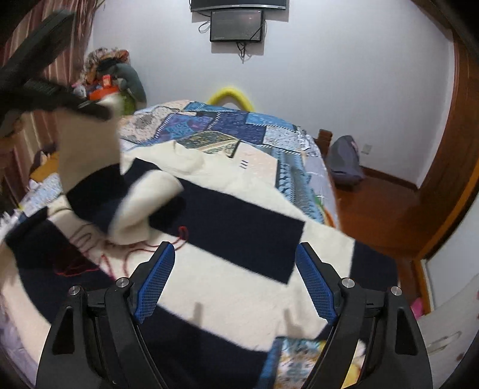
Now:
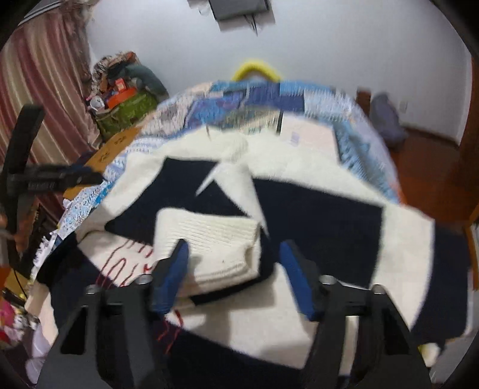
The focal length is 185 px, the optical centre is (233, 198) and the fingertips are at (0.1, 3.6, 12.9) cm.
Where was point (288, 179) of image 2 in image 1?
[229, 193]
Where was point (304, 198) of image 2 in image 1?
[239, 209]
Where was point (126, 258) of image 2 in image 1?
[91, 233]
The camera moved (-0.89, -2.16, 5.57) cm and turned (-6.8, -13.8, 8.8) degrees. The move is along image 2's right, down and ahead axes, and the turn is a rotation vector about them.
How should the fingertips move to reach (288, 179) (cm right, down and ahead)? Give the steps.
In image 1: (229, 193)
Lens distortion: too large to triangulate
Depth ≈ 20.5 cm
Right of the camera ≈ 6.2 cm
Down from the camera ≈ -2.3 cm
Offset = (right, down, depth) − fingertips = (6.2, -2.3, 20.5) − (0.1, 3.6, 12.9) = (6.1, -5.9, 7.6) cm
Between the fingers? no
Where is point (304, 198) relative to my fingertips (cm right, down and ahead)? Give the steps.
In image 1: (239, 209)
Lens distortion: too large to triangulate
Depth ≈ 18.4 cm
Right of the camera ≈ 7.4 cm
Down from the camera ≈ 0.0 cm
Offset = (right, down, depth) − fingertips = (7.4, 0.0, 18.4) − (0.1, 3.6, 12.9) = (7.3, -3.6, 5.5) cm
Between the fingers? no
